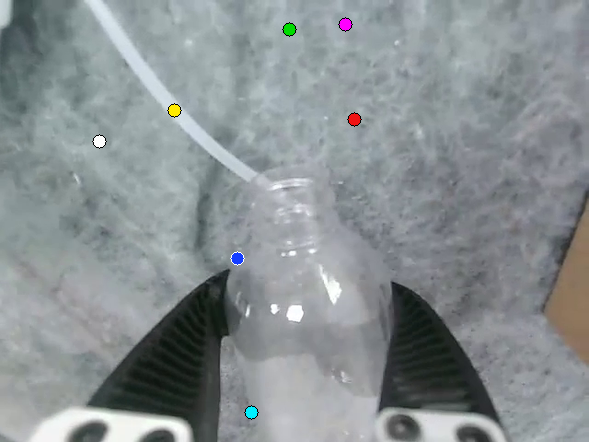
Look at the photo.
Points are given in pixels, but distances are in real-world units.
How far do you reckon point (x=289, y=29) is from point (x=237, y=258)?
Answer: They're about 2.4 inches apart.
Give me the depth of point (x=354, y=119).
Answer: 4.2 inches.
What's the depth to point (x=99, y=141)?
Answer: Somewhere near 4.0 inches.
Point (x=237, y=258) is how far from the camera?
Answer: It's 4.5 inches away.
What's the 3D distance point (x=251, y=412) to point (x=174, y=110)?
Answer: About 4.2 inches apart.
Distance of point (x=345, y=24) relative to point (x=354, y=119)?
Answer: Somewhere around 0.9 inches.
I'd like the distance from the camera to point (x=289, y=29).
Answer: About 3.8 inches from the camera.
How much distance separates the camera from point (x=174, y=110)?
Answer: It's about 4.0 inches away.
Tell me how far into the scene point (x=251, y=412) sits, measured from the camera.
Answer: About 5.8 inches.
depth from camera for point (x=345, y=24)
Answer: Point (x=345, y=24) sits about 3.8 inches away.
